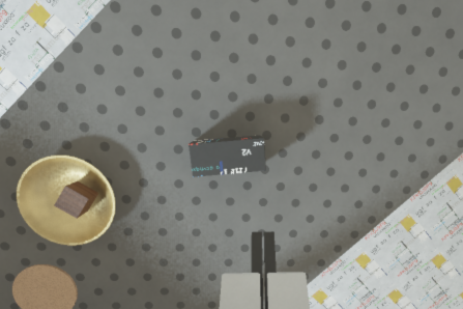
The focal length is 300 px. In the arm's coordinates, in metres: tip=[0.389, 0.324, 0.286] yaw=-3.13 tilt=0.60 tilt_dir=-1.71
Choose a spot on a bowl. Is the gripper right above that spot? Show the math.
Bowl: pixel (46, 192)
Spot straight below the gripper: (242, 161)
Gap right in the image ≈ -0.285 m
Gap up in the image ≈ -0.042 m
Image right, in the arm's axes = (cos(yaw), sin(yaw)) = (cos(-3.13), sin(-3.13)) = (-1.000, -0.012)
Image up, in the arm's axes = (-sin(yaw), cos(yaw)) = (0.012, -1.000)
Move = gap right × image right + gap up × image up = -0.285 × (-1.000, -0.012) + (-0.042) × (0.012, -1.000) = (0.284, 0.045) m
Target = tip + move = (0.389, 0.324) + (0.284, 0.045) = (0.673, 0.369) m
Length of the move = √(0.284² + 0.045²) = 0.288 m
Lined up (within 0.02 m)? 0.288 ≥ 0.02, so no
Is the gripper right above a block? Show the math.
Block: pixel (76, 199)
Spot straight below the gripper: (242, 161)
Gap right in the image ≈ -0.229 m
Gap up in the image ≈ -0.046 m
Image right, in the arm's axes = (cos(yaw), sin(yaw)) = (cos(-3.13), sin(-3.13)) = (-1.000, -0.012)
Image up, in the arm's axes = (-sin(yaw), cos(yaw)) = (0.012, -1.000)
Move = gap right × image right + gap up × image up = -0.229 × (-1.000, -0.012) + (-0.046) × (0.012, -1.000) = (0.228, 0.049) m
Target = tip + move = (0.389, 0.324) + (0.228, 0.049) = (0.617, 0.373) m
Length of the move = √(0.228² + 0.049²) = 0.233 m
Lined up (within 0.02 m)? 0.233 ≥ 0.02, so no
